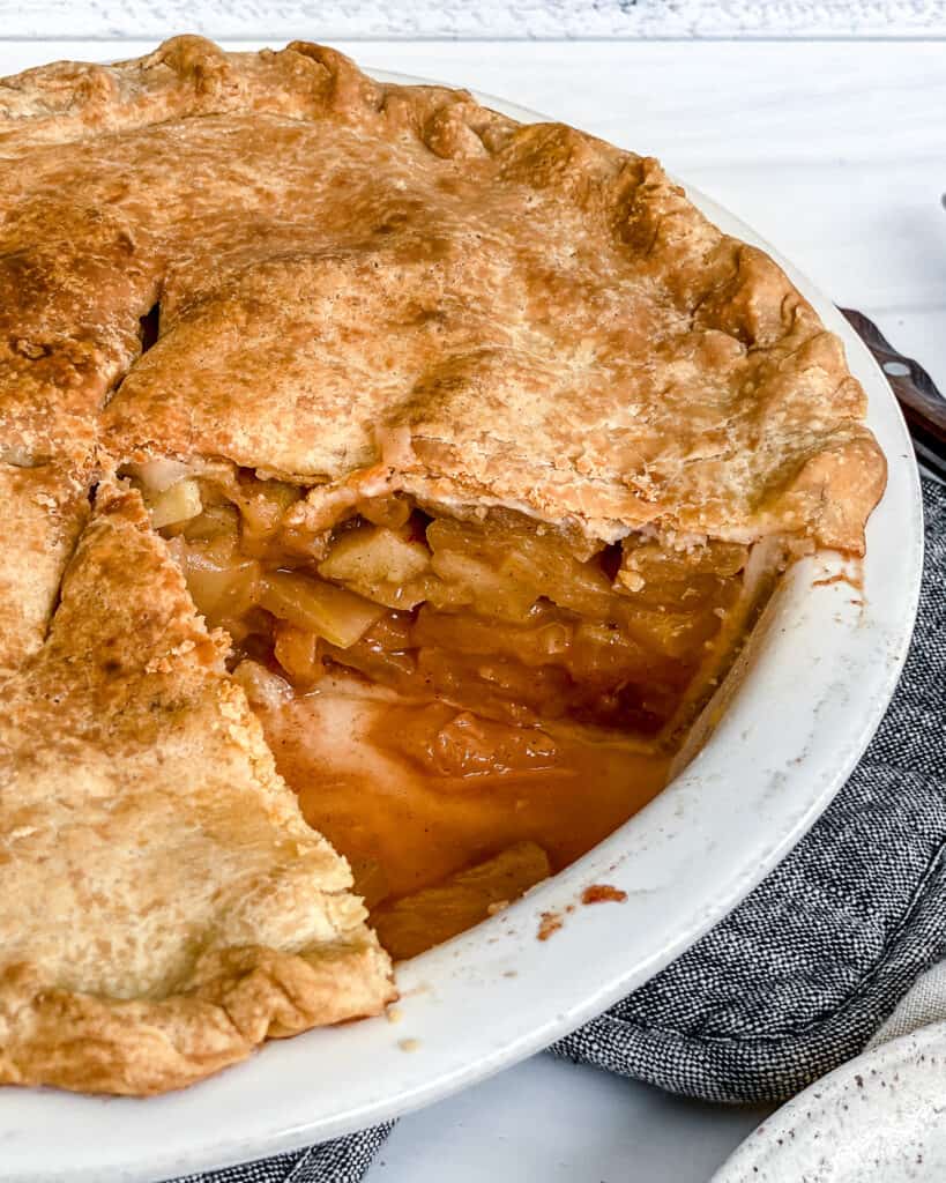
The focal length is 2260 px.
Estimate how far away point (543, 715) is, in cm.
41.7
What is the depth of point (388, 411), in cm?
38.5
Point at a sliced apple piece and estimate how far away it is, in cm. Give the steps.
Position in the image: (459, 901)
Edges: (381, 942), (546, 854)
Apparent size = √((546 − 381)² + (942 − 854)²) = 187 px
True size ≈ 3.1 cm
Distance from the camera = focal length × true size ÷ apparent size = 2260 × 3.1 ÷ 187 = 37.5 cm
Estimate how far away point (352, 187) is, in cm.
42.7
